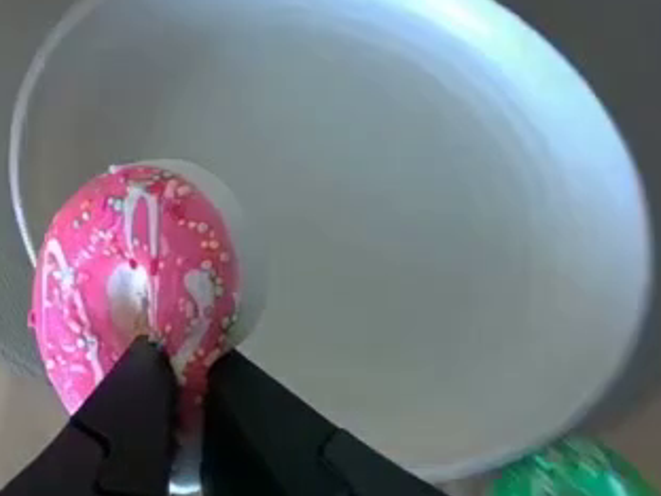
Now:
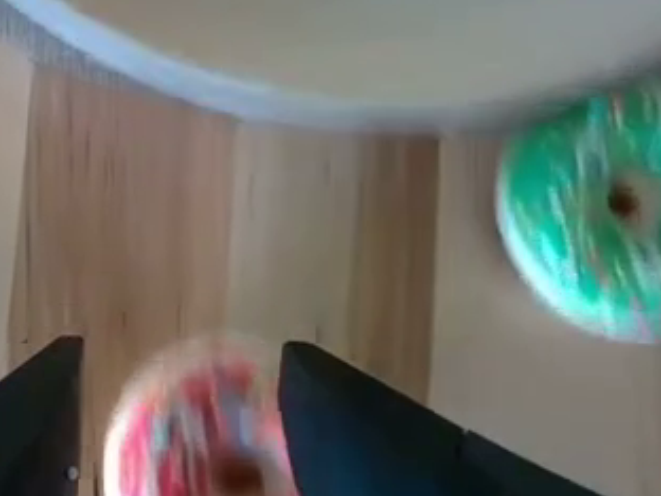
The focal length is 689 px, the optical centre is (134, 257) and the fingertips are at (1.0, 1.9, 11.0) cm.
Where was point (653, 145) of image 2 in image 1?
[586, 481]
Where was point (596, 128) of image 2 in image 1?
[542, 472]
